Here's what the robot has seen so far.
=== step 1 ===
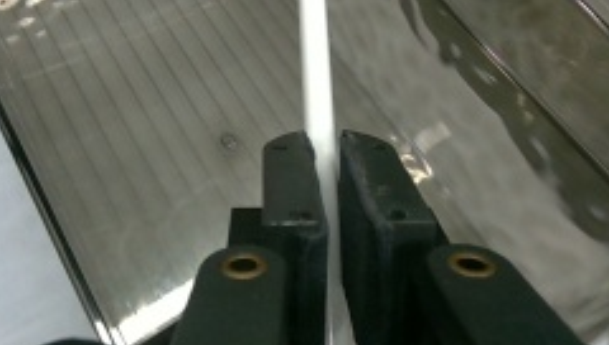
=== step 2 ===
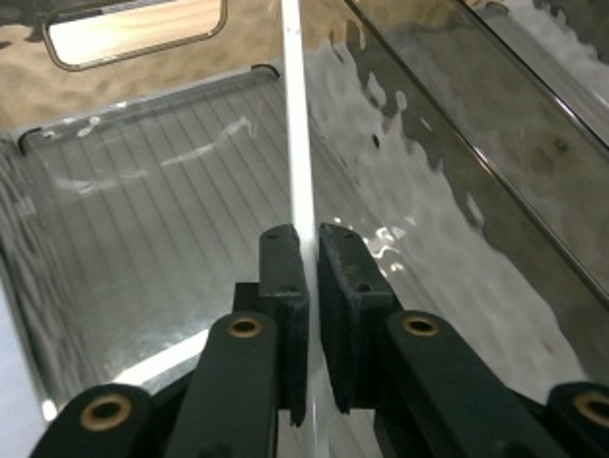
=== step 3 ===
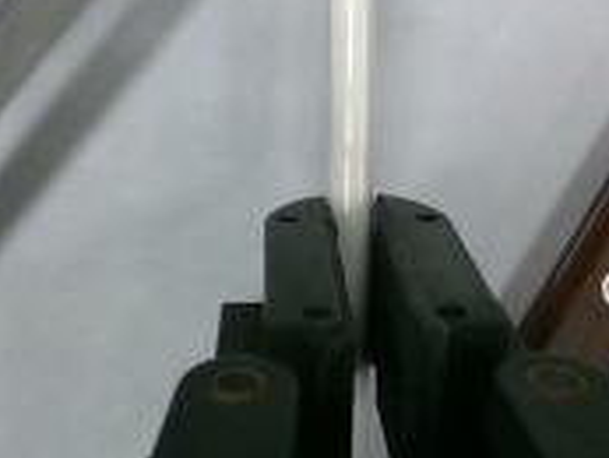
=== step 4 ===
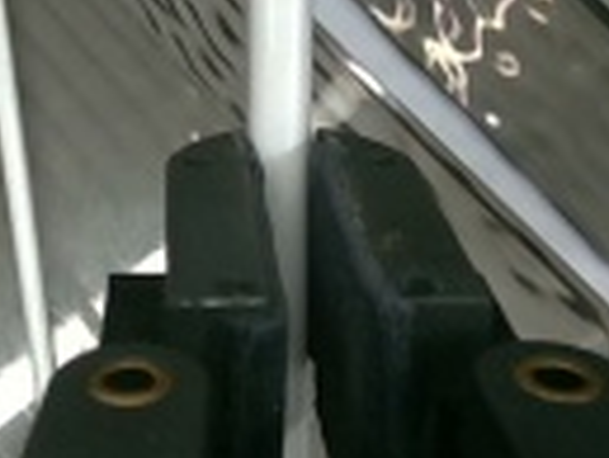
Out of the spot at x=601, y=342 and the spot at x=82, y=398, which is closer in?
the spot at x=82, y=398
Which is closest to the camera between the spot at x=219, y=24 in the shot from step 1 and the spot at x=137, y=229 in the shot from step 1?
the spot at x=137, y=229 in the shot from step 1
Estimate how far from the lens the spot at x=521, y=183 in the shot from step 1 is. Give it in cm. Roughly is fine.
21cm
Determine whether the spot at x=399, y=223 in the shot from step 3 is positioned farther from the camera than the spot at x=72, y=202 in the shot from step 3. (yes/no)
no
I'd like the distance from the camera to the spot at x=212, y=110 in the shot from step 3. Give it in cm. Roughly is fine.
12cm
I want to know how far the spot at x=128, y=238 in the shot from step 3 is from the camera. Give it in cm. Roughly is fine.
12cm
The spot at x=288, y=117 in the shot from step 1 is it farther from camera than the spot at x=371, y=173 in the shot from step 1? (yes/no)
yes
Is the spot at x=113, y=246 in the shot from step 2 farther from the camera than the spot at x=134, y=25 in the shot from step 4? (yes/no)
no
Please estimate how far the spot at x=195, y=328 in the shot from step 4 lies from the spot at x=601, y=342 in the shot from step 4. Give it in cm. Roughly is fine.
14cm
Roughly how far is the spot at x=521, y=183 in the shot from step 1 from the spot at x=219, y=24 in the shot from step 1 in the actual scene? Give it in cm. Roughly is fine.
16cm
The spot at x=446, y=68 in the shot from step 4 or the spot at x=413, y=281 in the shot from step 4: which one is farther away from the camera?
the spot at x=446, y=68 in the shot from step 4
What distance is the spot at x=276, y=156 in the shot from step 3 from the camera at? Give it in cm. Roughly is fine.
12cm
